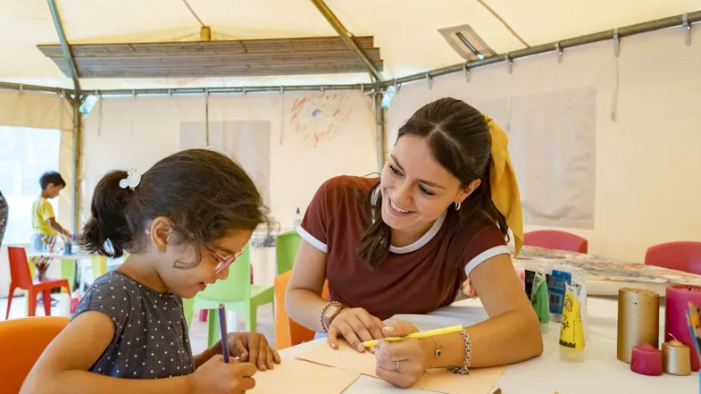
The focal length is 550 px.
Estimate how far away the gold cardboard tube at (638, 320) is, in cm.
107.9
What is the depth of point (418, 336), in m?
1.006
